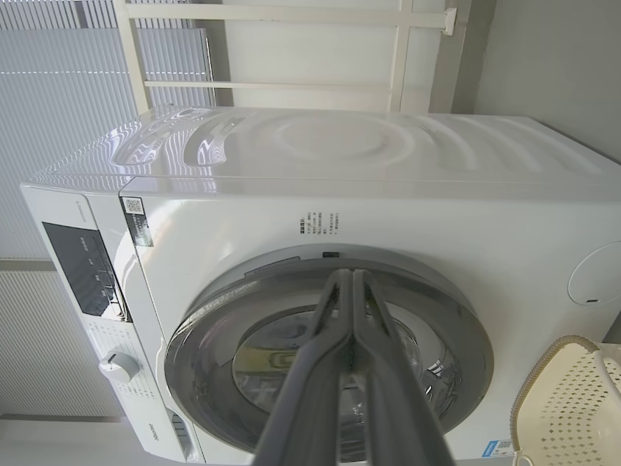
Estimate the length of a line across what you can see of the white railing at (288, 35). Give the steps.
Actual span ≈ 77.8 cm
Edges: (120, 35), (408, 35)
Apparent span = 408 - 120 = 288 px
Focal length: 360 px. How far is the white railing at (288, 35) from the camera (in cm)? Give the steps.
Distance from the camera = focal length * actual span / apparent span = 360 * 77.8 / 288 = 97.2 cm
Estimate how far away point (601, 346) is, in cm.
40.8
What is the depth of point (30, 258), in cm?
140.3
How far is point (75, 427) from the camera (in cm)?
191.7
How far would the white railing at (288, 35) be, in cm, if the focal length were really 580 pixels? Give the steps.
Distance from the camera = focal length * actual span / apparent span = 580 * 77.8 / 288 = 156.7 cm
